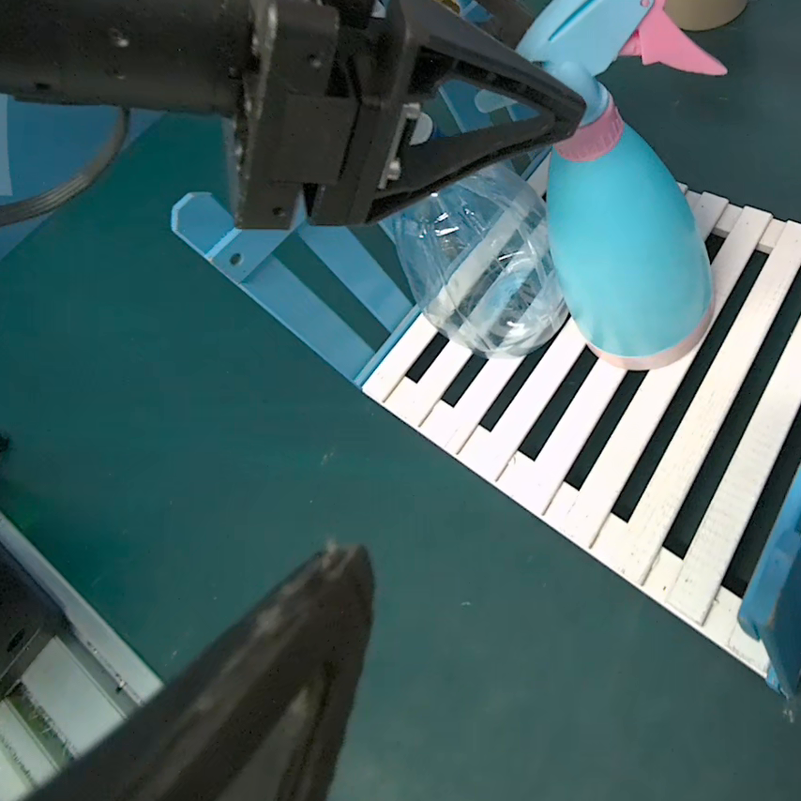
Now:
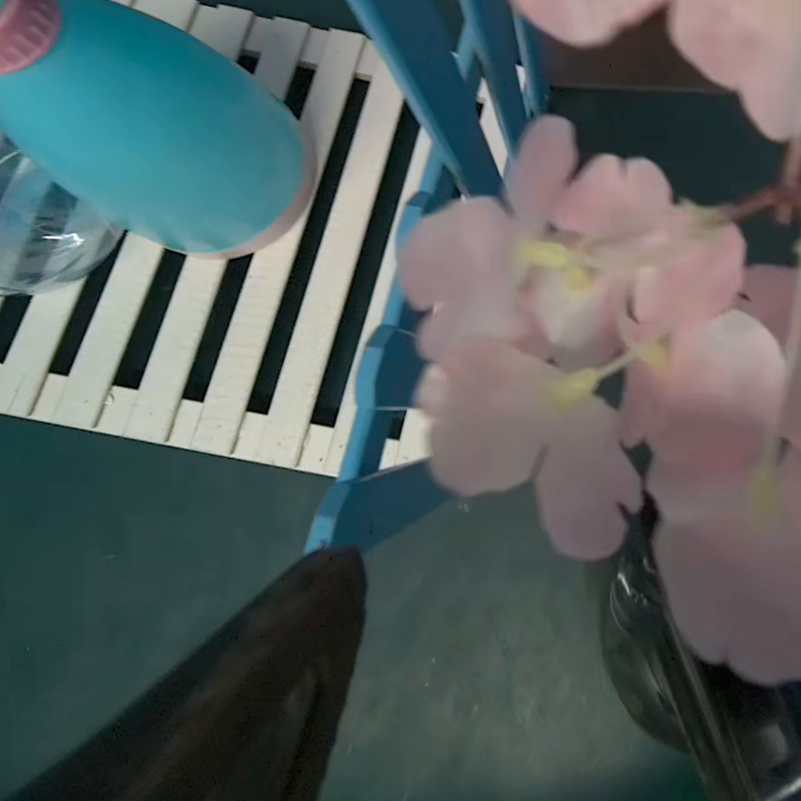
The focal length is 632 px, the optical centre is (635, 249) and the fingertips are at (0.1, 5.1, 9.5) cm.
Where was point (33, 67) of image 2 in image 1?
[594, 161]
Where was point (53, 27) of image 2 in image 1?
[610, 142]
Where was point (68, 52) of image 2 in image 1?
[613, 158]
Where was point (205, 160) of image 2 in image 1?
[652, 273]
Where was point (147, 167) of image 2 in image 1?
[617, 264]
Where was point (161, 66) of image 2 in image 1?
[657, 188]
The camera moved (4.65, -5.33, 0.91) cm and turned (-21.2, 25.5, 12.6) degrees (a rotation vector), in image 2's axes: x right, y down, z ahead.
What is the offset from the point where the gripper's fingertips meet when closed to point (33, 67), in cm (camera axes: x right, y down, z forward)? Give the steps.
Match in image 1: (594, 161)
Lens distortion: small
With the camera's turn undone = (594, 161) rotated by (21.2, -25.5, -12.6) degrees = (192, -91)
Disparity in x = 192 − 33 = 159 px
Pixels from centre = 192 − 635 = -443 px
Depth = (focal length × move right − pixels from centre × move ahead) / disparity = (632 × 4.65 − (-443) × 0.91) / 159 = (2938.8 − (-403.13)) / 159 = 3341.93 / 159 = 21.0 cm
Right of the camera ≈ -20.1 cm
Down from the camera ≈ -5.6 cm
Offset = (right, down, depth) − fingertips = (-20.1, -5.6, 21.0) − (0.1, 5.1, 9.5) = (-20.2, -10.7, 11.5) cm
Between the fingers? no
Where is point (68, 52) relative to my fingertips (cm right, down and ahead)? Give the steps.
Match in image 1: (613, 158)
Lens distortion: small
With the camera's turn undone = (613, 158) rotated by (21.2, -25.5, -12.6) degrees = (219, -97)
Disparity in x = 219 − 68 = 151 px
Pixels from centre = 219 − 635 = -416 px
Depth = (focal length × move right − pixels from centre × move ahead) / disparity = (632 × 4.65 − (-416) × 0.91) / 151 = (2938.8 − (-378.56)) / 151 = 3317.36 / 151 = 22.0 cm
Right of the camera ≈ -19.9 cm
Down from the camera ≈ -6.4 cm
Offset = (right, down, depth) − fingertips = (-19.9, -6.4, 22.0) − (0.1, 5.1, 9.5) = (-20.0, -11.5, 12.5) cm
Between the fingers? no
